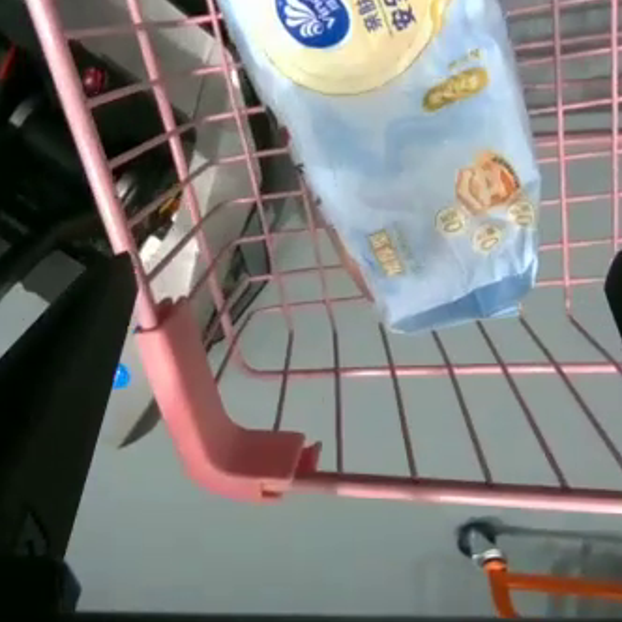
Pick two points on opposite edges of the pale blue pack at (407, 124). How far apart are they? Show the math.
True size ≈ 7.9 cm
Endpoints: (293, 154), (521, 95)
Apparent size = sqrt((521 - 293)^2 + (154 - 95)^2) = 236 px
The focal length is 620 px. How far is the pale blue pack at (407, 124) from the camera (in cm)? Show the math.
Distance = focal length * true size / apparent size = 620 * 7.9 / 236 = 20.8 cm
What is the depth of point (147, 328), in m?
0.226
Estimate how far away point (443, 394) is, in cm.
105.4
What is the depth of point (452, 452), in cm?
111.6
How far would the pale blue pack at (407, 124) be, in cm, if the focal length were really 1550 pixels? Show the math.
Distance = focal length * true size / apparent size = 1550 * 7.9 / 236 = 51.9 cm
